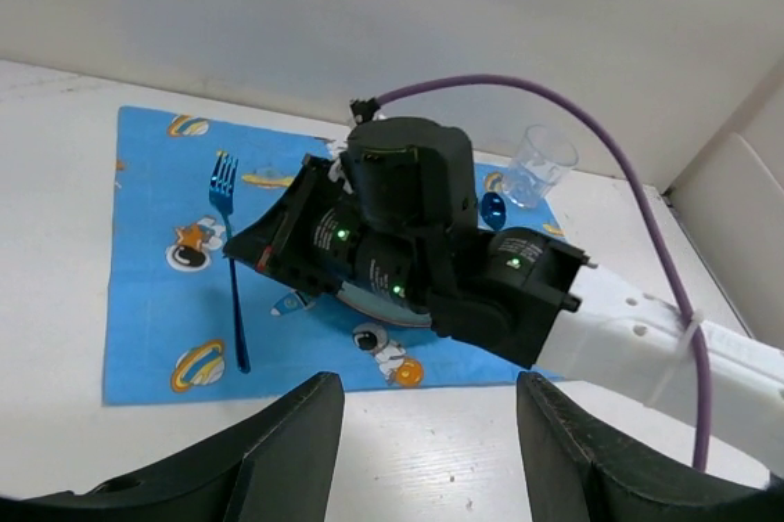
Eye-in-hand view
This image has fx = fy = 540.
[request] Find: distance between gripper tips and the placemat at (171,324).
[reply] The placemat is 384 millimetres away.
